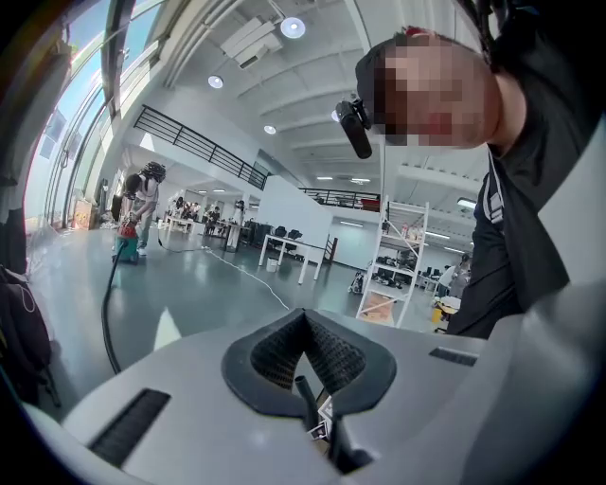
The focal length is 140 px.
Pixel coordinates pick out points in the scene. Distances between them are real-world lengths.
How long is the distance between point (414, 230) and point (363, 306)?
1355 millimetres

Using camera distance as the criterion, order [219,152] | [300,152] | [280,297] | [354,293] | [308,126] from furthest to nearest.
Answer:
[300,152]
[308,126]
[219,152]
[354,293]
[280,297]

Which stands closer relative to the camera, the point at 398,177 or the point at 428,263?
the point at 398,177

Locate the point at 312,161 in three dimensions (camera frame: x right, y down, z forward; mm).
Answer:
(631, -5016, 8411)

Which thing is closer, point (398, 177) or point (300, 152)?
point (398, 177)

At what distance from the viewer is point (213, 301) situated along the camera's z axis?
4.077ft

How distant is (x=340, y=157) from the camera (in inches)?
292.77

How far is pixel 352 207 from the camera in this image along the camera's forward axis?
658.0 centimetres

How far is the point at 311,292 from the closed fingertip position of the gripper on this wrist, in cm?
235.8

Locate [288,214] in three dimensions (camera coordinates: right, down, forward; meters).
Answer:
(-0.638, -1.117, 6.120)

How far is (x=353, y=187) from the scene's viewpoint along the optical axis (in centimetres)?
935.4

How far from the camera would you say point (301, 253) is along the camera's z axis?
5484mm

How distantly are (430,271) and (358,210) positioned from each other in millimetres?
4870

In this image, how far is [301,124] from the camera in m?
5.65

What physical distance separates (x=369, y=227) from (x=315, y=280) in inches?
179.09

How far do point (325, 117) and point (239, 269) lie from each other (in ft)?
21.99

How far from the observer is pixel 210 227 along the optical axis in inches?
212.85

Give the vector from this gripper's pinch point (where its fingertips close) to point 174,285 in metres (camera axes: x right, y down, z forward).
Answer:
(-1.396, 0.439, 1.092)

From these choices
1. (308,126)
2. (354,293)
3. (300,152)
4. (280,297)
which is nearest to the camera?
(280,297)

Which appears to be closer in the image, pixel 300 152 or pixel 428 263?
pixel 428 263

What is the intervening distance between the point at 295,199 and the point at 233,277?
4.72 metres

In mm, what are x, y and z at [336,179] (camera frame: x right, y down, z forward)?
(2434, -4411, 9766)

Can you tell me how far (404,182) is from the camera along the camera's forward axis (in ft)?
8.70

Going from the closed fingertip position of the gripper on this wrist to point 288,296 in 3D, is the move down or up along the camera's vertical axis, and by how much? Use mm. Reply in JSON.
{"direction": "down", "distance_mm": 738}

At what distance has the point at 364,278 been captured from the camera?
276.6 centimetres

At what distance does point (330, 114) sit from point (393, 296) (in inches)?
266.79

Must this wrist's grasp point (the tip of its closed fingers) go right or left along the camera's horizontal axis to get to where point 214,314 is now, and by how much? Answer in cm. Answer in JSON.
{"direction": "left", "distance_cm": 79.2}
